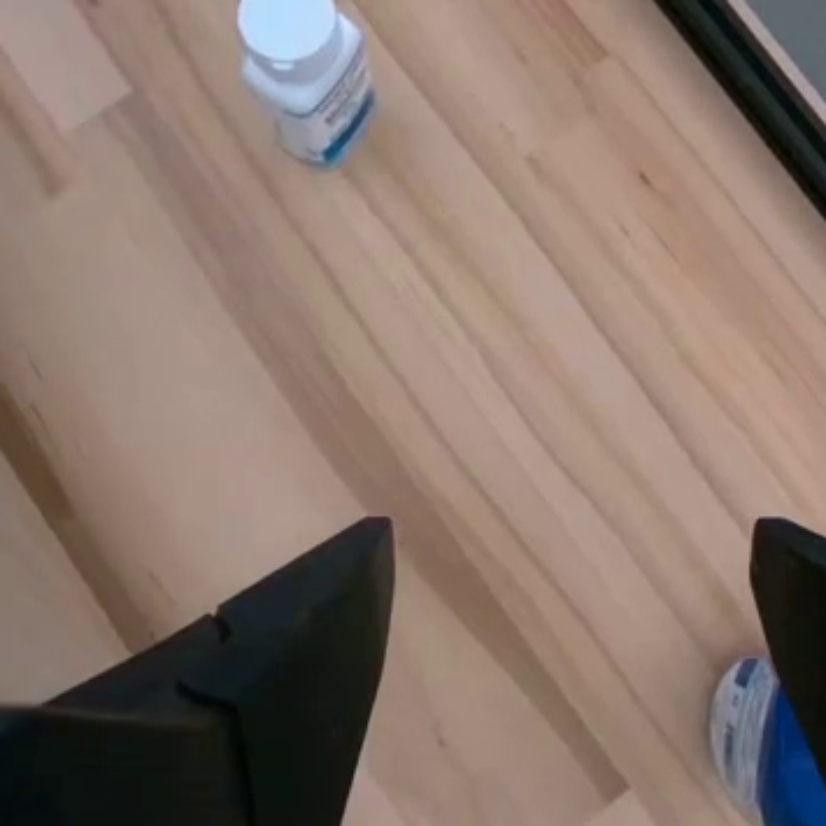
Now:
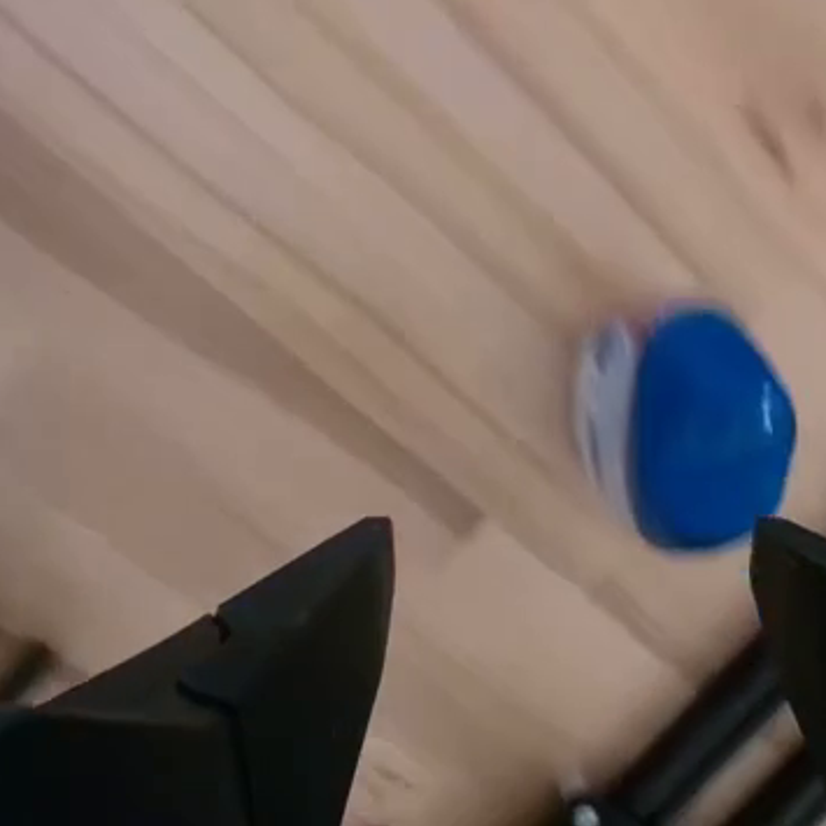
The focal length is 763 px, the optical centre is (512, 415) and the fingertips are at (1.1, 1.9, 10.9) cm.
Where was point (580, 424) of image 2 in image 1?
[716, 734]
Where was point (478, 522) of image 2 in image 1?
[623, 792]
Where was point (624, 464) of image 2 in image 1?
[760, 766]
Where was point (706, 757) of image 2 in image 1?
out of view
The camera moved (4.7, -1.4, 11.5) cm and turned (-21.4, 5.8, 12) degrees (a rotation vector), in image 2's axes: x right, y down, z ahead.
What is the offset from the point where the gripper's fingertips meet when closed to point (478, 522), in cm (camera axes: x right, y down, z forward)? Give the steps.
Match in image 1: (623, 792)
Lens distortion: small
With the camera's turn undone = (623, 792) rotated by (21.4, -5.8, -12) degrees = (578, 460)
Parallax in x = 578 − 478 = 100 px
Pixels from centre = 578 − 512 = 66 px
Depth = (focal length × move right − pixels from centre × move ahead) ÷ parallax = (763 × 4.7 − 66 × 11.5) ÷ 100 = (3586.1 − 759) ÷ 100 = 2827.1 ÷ 100 = 28.3 cm
Right of the camera = (x − centre x) × depth ÷ focal length = (478 − 512) × 28.3 ÷ 763 = -1.3 cm
Down from the camera = (y − centre y) × depth ÷ focal length = (522 − 415) × 28.3 ÷ 763 = 4.0 cm
Offset = (right, down, depth) − fingertips = (-1.3, 4.0, 28.3) − (1.1, 1.9, 10.9) = (-2.4, 2.1, 17.4) cm
Would closing now pinch that exact spot? no
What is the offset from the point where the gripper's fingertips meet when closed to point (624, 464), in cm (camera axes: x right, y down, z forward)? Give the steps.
Match in image 1: (760, 766)
Lens distortion: small
With the camera's turn undone = (760, 766) rotated by (21.4, -5.8, -12) degrees = (693, 412)
Parallax in x = 693 − 624 = 69 px
Pixels from centre = 693 − 512 = 181 px
Depth = (focal length × move right − pixels from centre × move ahead) ÷ parallax = (763 × 4.7 − 181 × 11.5) ÷ 69 = (3586.1 − 2081.5) ÷ 69 = 1504.6 ÷ 69 = 21.8 cm
Right of the camera = (x − centre x) × depth ÷ focal length = (624 − 512) × 21.8 ÷ 763 = 3.2 cm
Down from the camera = (y − centre y) × depth ÷ focal length = (464 − 415) × 21.8 ÷ 763 = 1.4 cm
Offset = (right, down, depth) − fingertips = (3.2, 1.4, 21.8) − (1.1, 1.9, 10.9) = (2.1, -0.5, 10.9) cm
Would closing now pinch that exact spot? no
